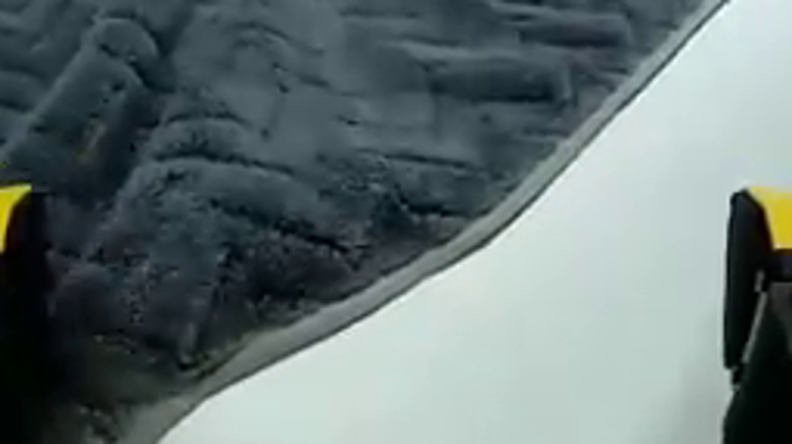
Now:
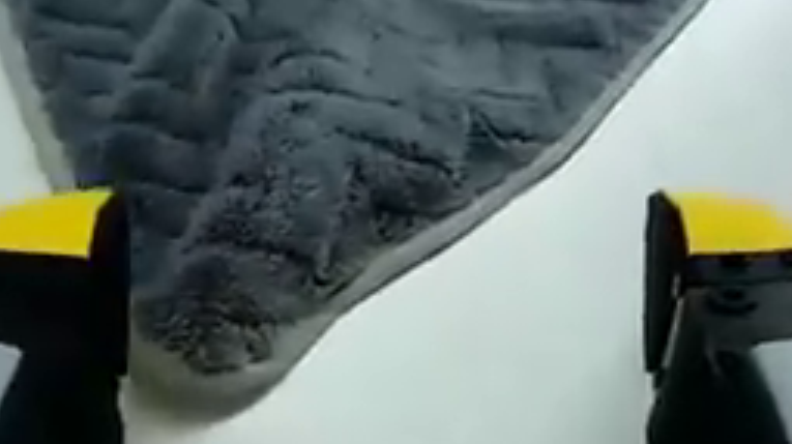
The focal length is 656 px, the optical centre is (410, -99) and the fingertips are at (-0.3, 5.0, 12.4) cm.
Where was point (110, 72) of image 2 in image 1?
[8, 122]
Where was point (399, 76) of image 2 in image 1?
[301, 139]
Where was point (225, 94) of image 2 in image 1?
[120, 150]
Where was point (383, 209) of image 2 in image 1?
[264, 291]
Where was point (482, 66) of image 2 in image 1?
[409, 125]
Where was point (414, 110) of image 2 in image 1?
[312, 180]
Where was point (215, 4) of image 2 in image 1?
[115, 54]
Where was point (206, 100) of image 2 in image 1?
[94, 158]
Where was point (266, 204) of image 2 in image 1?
[120, 286]
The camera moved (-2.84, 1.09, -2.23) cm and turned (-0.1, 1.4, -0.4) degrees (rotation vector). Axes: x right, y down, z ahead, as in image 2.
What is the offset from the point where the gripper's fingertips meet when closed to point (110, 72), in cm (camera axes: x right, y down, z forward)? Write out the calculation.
Match in image 1: (8, 122)
Lens distortion: too large to triangulate
Depth by eye ~ 16.4 cm
Right of the camera ~ -8.3 cm
Down from the camera ~ 4.8 cm
Offset = (right, down, depth) - fingertips = (-8.3, 4.8, 16.4) - (-0.3, 5.0, 12.4) = (-8.0, -0.2, 4.0) cm
Is that point where the fingertips would close? no
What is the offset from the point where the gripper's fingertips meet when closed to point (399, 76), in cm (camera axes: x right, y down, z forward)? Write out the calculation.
Match in image 1: (301, 139)
Lens distortion: small
Corrected for the turn = (301, 139) rotated by (0.1, -1.4, 0.4) degrees = (283, 138)
Parallax in x = 283 - 399 = -116 px
Pixels from centre = 283 - 410 = -127 px
Depth = (focal length * move right - pixels from centre * move ahead) / parallax = (656 * (-2.84) - (-127) * (-2.23)) / (-116) = (-1863.04 - 283.21) / (-116) = -2146.25 / (-116) = 18.5 cm
Right of the camera = (x - centre x) * depth / focal length = (399 - 410) * 18.5 / 656 = -0.3 cm
Down from the camera = (y - centre y) * depth / focal length = (76 - (-99)) * 18.5 / 656 = 4.9 cm
Offset = (right, down, depth) - fingertips = (-0.3, 4.9, 18.5) - (-0.3, 5.0, 12.4) = (0.0, -0.1, 6.1) cm
Is that point where the fingertips would close? no
